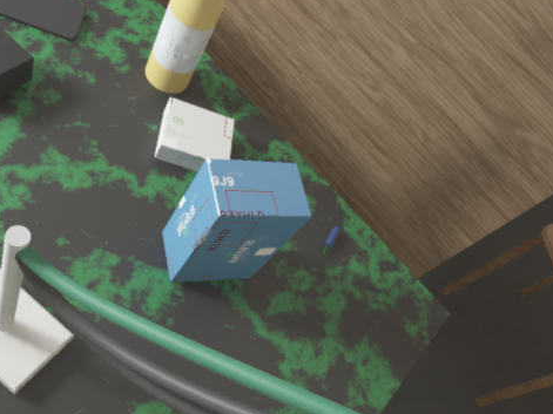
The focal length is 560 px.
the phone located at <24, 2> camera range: 71.9 cm
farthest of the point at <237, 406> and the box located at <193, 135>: the box located at <193, 135>
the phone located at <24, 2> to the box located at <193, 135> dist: 27.8 cm
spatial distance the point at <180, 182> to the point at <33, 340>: 26.2 cm
